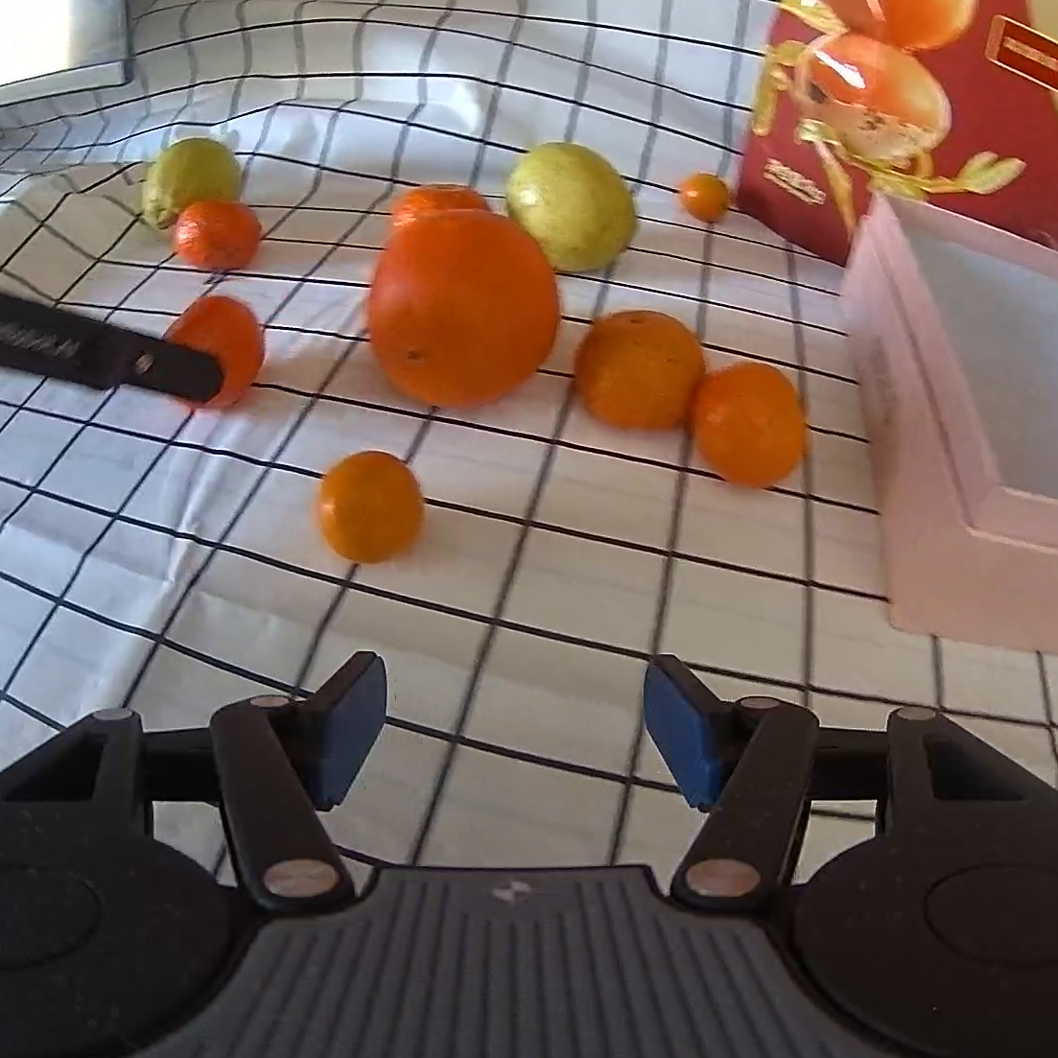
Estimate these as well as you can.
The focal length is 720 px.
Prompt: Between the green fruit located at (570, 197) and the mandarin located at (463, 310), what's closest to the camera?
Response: The mandarin.

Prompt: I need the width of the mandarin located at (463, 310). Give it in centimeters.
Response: 6.6 cm.

